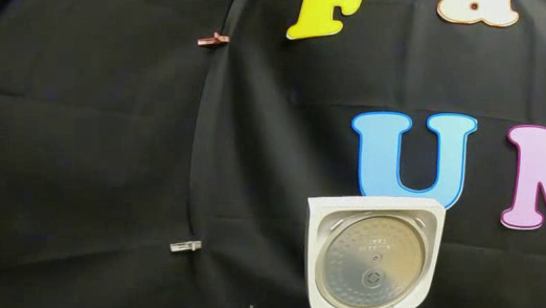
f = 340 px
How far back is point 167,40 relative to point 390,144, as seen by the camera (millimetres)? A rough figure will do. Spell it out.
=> one hundred forty-seven millimetres
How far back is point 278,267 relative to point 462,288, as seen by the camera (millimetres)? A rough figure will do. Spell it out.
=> two hundred seventy-seven millimetres
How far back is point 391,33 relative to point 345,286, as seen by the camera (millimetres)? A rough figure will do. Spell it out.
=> three hundred seventy-eight millimetres
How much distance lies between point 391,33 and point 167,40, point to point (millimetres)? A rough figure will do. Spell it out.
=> six hundred eighty millimetres
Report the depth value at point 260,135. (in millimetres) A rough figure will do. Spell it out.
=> one thousand seventeen millimetres
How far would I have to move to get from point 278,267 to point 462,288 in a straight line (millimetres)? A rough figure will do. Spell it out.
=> five hundred forty-one millimetres
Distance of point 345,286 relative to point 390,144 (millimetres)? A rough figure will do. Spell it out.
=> four hundred eighty millimetres
